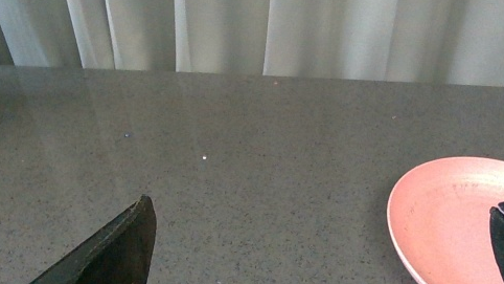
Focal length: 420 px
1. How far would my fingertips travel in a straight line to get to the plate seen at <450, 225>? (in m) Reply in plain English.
The distance from the fingertips to the plate seen at <450, 225> is 0.369 m.
